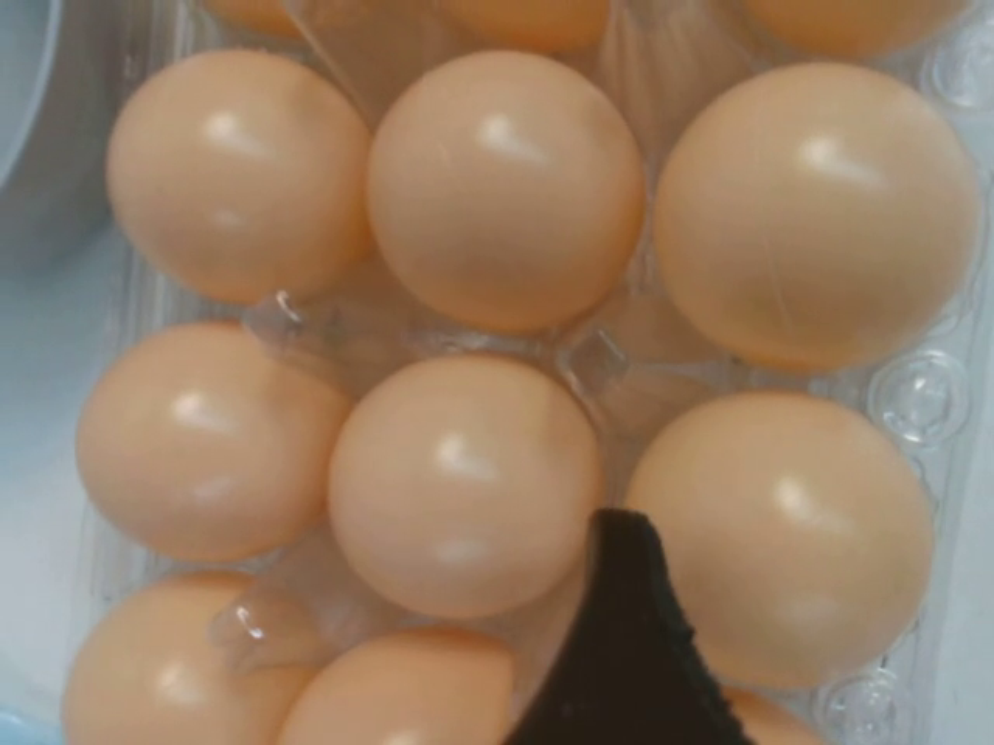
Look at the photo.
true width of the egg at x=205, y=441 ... 4 cm.
